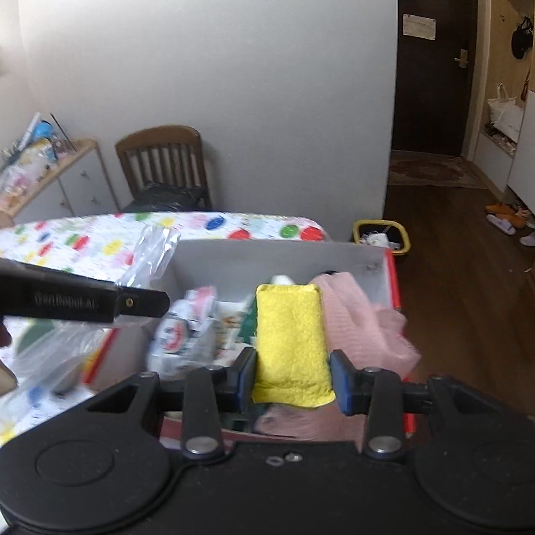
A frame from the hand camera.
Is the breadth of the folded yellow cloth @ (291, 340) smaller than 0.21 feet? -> Yes.
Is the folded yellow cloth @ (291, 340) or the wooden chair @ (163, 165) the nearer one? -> folded yellow cloth
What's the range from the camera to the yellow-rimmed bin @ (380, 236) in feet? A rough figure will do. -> 4
